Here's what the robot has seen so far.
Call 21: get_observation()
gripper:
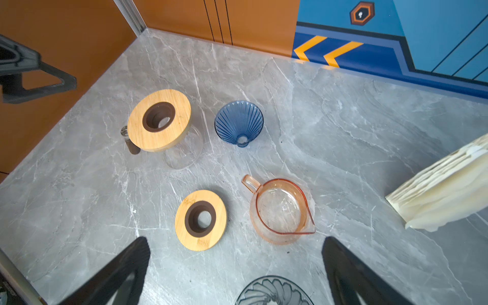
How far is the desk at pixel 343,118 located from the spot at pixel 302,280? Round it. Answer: 32cm
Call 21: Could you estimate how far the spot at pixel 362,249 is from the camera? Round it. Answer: 29cm
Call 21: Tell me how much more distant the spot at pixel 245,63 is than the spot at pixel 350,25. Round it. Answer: 12cm
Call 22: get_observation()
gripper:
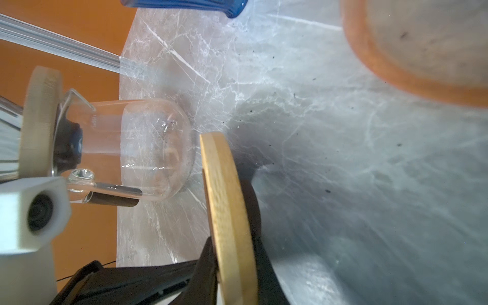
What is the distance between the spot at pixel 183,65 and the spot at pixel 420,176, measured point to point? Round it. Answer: 24cm
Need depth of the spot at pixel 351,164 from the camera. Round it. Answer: 8cm
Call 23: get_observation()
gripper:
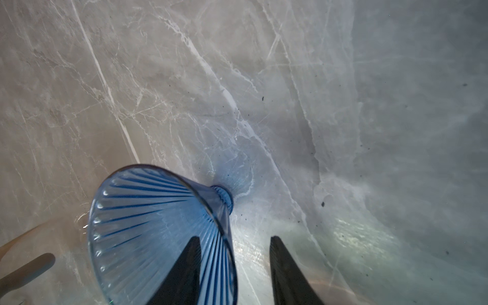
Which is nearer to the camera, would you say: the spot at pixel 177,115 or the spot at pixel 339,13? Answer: the spot at pixel 339,13
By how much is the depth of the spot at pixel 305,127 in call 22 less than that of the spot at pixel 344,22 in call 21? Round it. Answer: 29cm
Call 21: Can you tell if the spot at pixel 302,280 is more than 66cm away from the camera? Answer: no
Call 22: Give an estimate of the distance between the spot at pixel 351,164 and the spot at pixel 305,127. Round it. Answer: 3cm
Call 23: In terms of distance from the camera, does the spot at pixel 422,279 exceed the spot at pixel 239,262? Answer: no
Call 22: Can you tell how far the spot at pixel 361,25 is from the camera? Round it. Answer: 8cm
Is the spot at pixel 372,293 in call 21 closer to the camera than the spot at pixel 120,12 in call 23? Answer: yes
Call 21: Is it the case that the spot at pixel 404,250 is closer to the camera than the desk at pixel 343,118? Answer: yes
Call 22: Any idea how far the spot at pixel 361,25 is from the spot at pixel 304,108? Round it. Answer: 4cm
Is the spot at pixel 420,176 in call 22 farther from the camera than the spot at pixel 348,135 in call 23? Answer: no
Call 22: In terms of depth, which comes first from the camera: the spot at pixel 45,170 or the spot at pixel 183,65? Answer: the spot at pixel 45,170
